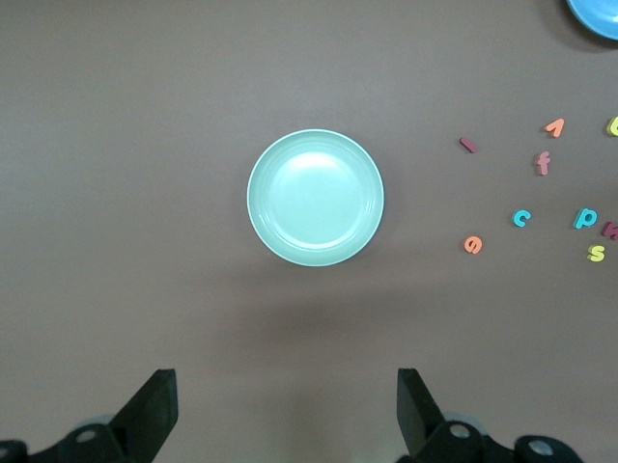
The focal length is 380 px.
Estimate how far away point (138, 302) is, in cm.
59.7
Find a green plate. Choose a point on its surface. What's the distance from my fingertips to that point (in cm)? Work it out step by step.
Where the fingertips would meet: pixel (288, 377), depth ≈ 16.4 cm
Green plate: pixel (314, 199), depth ≈ 55.8 cm
Ahead = object depth − fingertip depth = 55.8 − 16.4 = 39.4 cm
Right of the fingertips ≈ 1.4 cm
Down from the fingertips ≈ -11.7 cm
Distance = √(ahead² + right² + down²) = √(39.4² + 1.4² + (-11.7)²) = 41.1 cm
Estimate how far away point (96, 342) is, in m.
0.611
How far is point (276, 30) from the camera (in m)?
0.524
